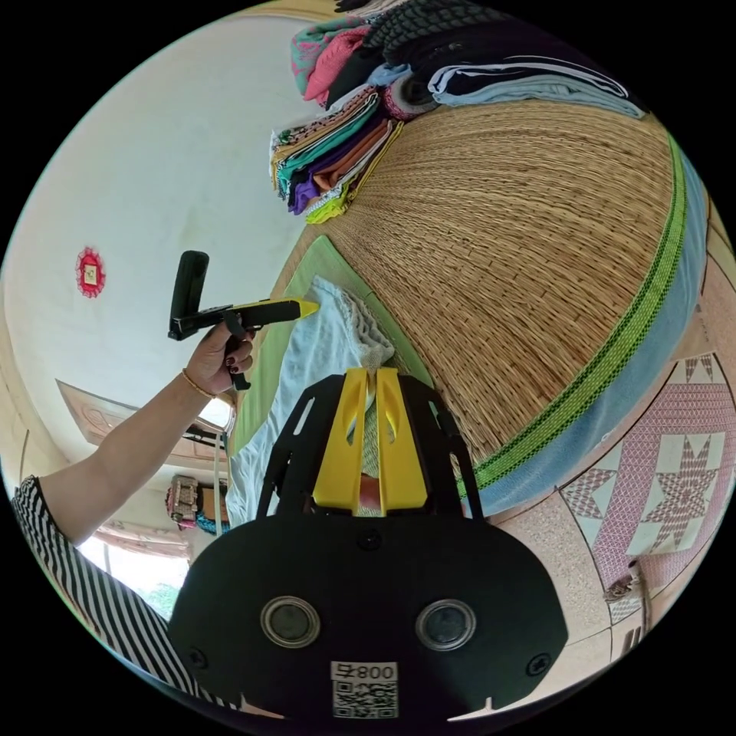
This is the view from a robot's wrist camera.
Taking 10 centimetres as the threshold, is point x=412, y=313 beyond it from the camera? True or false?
True.
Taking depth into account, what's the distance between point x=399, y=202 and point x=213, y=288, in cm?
120.4 centimetres.
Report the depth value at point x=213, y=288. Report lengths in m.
1.014 metres.
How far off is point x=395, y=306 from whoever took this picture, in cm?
28.7 centimetres.
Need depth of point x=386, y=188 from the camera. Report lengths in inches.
15.5 inches.
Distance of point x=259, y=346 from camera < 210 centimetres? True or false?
True.
